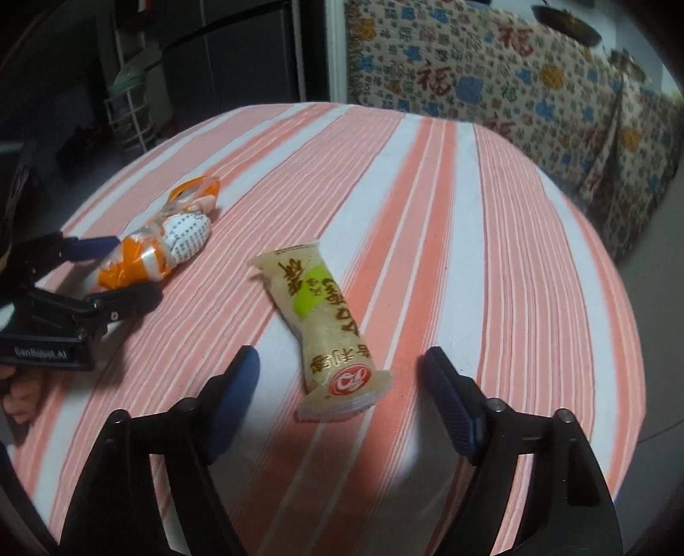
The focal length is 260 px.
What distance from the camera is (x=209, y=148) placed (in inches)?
11.35

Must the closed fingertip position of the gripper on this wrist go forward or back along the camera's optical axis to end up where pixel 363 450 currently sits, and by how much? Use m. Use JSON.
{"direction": "back", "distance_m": 0.036}

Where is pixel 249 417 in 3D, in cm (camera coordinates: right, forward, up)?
(-4.0, 10.2, -6.0)

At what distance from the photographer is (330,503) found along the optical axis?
7.8cm

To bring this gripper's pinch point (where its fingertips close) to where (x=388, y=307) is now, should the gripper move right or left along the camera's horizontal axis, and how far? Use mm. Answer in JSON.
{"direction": "right", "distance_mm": 24}

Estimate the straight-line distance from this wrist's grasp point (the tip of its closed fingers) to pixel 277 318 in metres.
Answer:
0.038

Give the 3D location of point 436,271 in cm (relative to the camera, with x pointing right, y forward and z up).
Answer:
(5.8, 15.1, 0.7)

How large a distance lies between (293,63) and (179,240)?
96.3 centimetres

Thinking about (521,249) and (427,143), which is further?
(427,143)

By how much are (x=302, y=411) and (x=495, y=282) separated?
133mm

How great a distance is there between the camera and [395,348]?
12.2 centimetres

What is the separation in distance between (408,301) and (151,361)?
0.148 m

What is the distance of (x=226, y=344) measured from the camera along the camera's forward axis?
0.406 ft

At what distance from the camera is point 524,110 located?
55.6cm

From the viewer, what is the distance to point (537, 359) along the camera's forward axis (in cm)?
11.0

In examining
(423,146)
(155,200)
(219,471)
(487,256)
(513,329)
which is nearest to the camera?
(219,471)

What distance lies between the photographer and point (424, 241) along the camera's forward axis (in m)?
0.168

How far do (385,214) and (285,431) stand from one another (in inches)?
6.02

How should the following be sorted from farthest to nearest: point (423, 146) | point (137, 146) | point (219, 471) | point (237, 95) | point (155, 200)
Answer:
point (137, 146)
point (237, 95)
point (423, 146)
point (155, 200)
point (219, 471)

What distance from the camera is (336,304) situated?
0.390 ft

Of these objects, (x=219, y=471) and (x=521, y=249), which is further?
(x=521, y=249)

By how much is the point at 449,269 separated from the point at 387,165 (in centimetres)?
13.3

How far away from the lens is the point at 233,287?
14.7 cm

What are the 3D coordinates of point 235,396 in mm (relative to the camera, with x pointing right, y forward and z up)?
(-37, 83, -40)

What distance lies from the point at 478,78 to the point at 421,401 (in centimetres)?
91.9

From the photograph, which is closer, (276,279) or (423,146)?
(276,279)

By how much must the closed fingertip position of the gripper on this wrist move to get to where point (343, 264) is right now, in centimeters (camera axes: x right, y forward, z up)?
(0.1, 2.7, 4.7)
